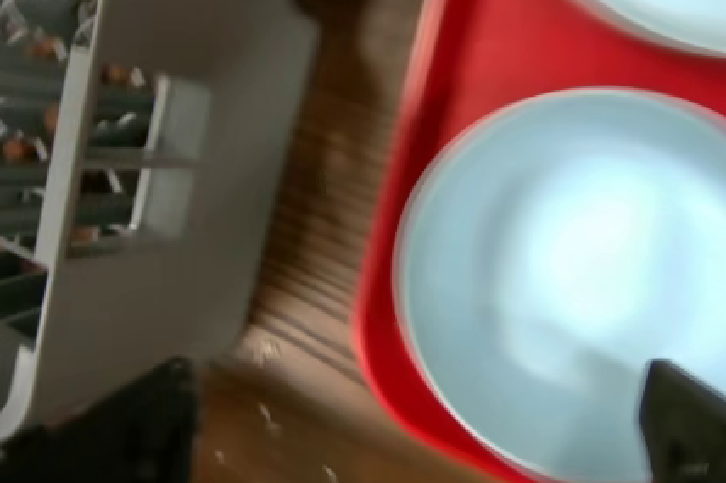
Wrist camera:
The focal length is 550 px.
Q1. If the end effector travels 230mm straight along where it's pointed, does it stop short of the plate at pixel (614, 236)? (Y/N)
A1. N

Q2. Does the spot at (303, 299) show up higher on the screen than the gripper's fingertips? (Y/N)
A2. Y.

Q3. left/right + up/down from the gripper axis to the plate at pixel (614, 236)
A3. You'd move 0.069m right and 0.027m down.

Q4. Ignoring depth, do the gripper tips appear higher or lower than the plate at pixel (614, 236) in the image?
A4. In the image, the gripper tips appear lower than the plate at pixel (614, 236).

